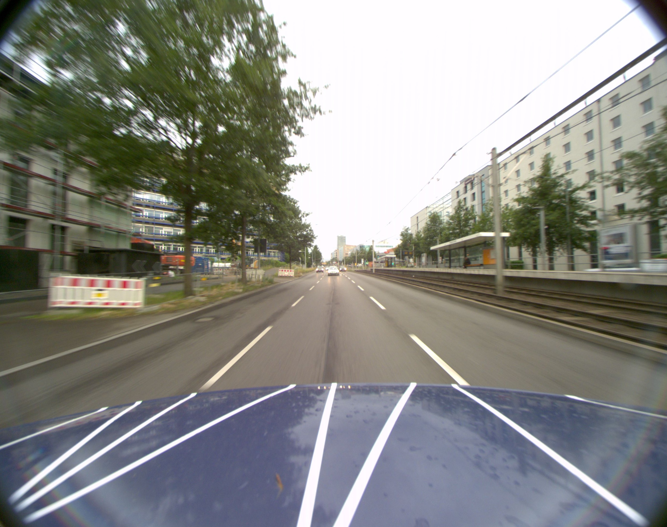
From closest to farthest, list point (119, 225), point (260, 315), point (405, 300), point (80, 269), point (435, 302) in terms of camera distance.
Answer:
point (260, 315) < point (435, 302) < point (405, 300) < point (80, 269) < point (119, 225)

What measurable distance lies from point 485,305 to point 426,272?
80.8 ft

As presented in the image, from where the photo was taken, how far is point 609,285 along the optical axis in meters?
10.3

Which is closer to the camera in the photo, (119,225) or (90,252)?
(90,252)

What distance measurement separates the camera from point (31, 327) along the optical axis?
6.13m

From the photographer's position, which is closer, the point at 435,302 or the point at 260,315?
the point at 260,315

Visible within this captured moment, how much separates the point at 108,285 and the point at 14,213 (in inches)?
436

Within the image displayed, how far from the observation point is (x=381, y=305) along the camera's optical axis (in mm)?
9259

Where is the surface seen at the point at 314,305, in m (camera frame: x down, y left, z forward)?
(1.64, 0.86, 9.73)

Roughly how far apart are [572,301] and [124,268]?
2529 cm

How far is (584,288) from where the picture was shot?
37.4 ft

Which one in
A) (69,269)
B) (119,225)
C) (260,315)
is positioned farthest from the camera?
(119,225)

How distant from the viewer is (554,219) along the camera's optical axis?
2433 cm

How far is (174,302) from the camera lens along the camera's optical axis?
9315mm

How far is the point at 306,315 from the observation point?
779 centimetres

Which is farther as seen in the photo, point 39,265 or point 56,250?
point 56,250

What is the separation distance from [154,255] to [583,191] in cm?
5104

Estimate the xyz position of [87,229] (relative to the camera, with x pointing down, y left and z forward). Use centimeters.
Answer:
(-248, 1657, 1571)

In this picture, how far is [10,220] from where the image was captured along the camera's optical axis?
12258 mm

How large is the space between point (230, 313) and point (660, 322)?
13.0m

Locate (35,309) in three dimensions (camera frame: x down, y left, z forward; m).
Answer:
(1.51, 10.41, 8.16)

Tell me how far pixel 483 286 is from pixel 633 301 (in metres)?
7.54

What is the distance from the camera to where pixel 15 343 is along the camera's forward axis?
16.6ft
